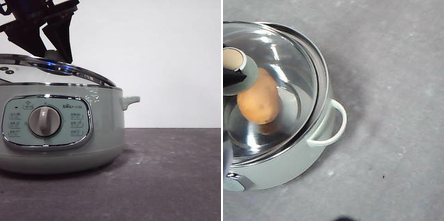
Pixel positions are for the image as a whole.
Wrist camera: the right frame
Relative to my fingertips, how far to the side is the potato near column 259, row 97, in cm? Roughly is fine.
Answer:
left: 12 centimetres
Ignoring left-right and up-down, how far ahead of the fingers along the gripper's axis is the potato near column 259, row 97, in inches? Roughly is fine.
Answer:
12 inches
